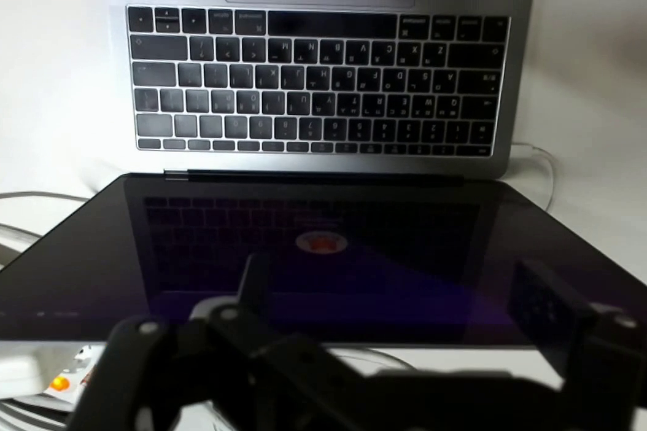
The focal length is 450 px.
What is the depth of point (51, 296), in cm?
19.0
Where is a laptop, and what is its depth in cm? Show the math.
Position in the image: (357, 86)
Opposite edges: (120, 89), (517, 89)
Apparent size = 517 - 120 = 397 px
Actual size ≈ 30.1 cm
Distance = focal length × actual size / apparent size = 450 × 30.1 / 397 = 34.1 cm
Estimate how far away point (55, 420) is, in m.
0.42
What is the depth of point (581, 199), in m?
0.38
